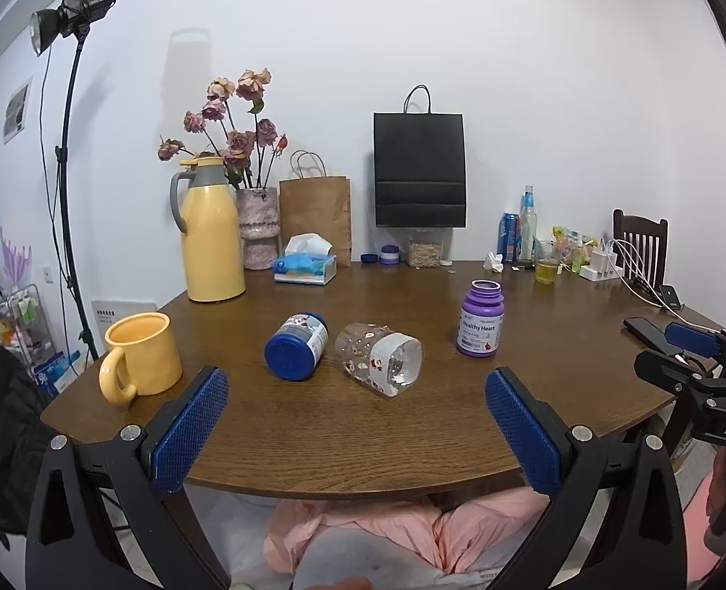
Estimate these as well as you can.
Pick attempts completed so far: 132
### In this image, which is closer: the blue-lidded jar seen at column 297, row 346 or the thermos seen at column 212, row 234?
The blue-lidded jar.

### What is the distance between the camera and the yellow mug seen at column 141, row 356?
Approximately 27.6 cm.

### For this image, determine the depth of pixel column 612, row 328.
Approximately 44.8 cm.

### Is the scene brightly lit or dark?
Brightly lit

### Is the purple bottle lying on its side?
No, it's upright

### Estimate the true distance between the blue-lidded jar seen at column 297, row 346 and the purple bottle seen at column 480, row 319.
Approximately 23.6 cm.

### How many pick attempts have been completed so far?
132 pick attempts

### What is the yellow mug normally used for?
Drinking hot drinks

